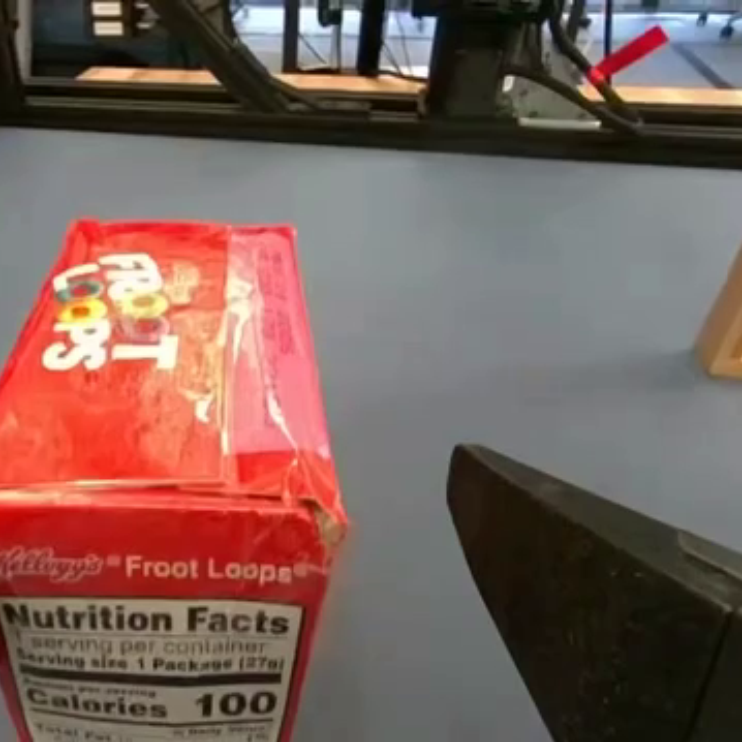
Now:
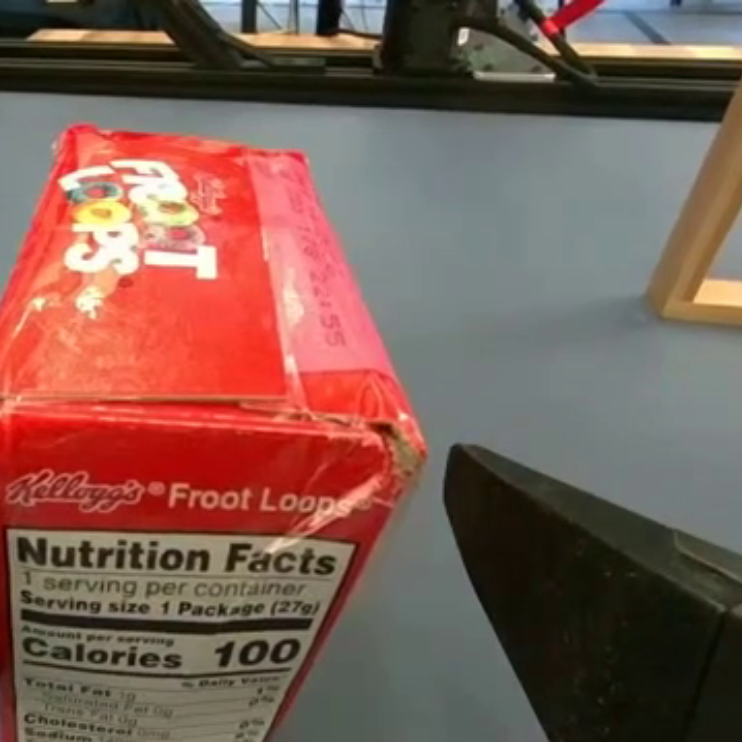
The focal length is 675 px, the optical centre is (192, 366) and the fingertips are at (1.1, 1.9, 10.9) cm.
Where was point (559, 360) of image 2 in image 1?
[601, 417]
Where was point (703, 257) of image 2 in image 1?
out of view
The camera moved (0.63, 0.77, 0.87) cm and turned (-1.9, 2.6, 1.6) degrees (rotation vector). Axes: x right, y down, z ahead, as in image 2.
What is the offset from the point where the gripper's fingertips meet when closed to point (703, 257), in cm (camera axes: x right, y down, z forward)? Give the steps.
In image 1: out of view, so can't triangulate
Depth ≈ 25.6 cm
Right of the camera ≈ 19.7 cm
Down from the camera ≈ -4.2 cm
From the fingertips = (right, down, depth) - fingertips = (19.7, -4.2, 25.6) - (1.1, 1.9, 10.9) = (18.6, -6.1, 14.7) cm
Between the fingers? no
